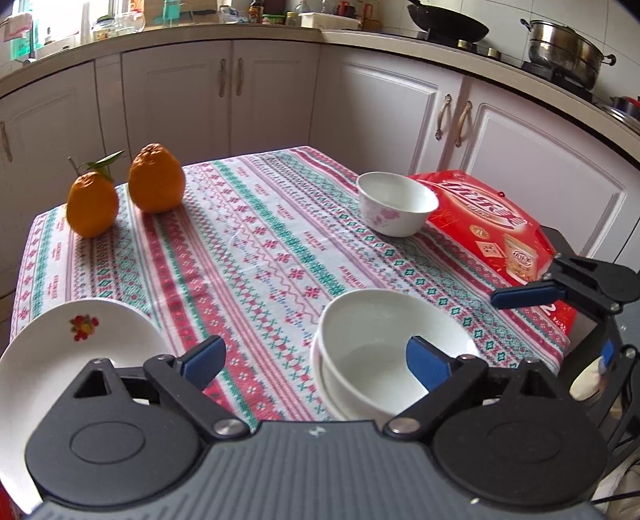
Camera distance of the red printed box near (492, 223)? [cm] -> 48.5 cm from the camera.
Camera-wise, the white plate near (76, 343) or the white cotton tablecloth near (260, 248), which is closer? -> The white plate is closer.
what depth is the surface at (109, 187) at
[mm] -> Its depth is about 299 mm.
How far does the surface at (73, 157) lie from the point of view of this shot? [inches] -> The camera is 26.0 in from the surface at (73, 157).
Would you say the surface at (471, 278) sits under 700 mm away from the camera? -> yes
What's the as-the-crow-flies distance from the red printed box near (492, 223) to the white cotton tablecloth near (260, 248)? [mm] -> Around 424 mm, point to point.
